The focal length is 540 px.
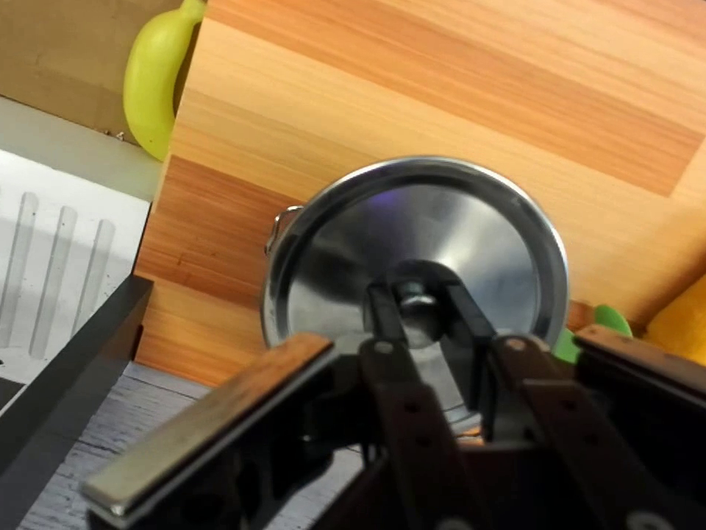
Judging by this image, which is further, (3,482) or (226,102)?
(226,102)

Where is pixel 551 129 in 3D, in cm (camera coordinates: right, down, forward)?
(8.8, -6.0, 24.2)

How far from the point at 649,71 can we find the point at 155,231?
0.229m

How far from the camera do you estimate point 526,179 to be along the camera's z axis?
24.8cm

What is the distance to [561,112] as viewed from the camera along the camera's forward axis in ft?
0.786

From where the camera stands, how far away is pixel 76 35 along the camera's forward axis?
316 mm

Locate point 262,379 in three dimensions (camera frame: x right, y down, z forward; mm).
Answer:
(-19, 24, 111)

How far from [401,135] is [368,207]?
0.287 feet

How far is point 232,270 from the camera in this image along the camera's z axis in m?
0.259

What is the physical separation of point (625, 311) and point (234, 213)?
0.642ft

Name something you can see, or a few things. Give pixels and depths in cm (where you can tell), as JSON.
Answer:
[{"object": "lid", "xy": [334, 258], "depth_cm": 16.8}, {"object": "wire handle", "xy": [281, 226]}]

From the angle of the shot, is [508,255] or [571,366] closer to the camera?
[571,366]

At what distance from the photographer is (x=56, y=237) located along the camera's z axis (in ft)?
0.831

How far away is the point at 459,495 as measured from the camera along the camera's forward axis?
0.074 metres

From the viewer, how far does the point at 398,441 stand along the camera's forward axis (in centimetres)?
8.8

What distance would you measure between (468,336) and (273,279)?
0.065 meters

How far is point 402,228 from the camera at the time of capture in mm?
166

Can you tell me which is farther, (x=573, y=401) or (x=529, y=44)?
(x=529, y=44)
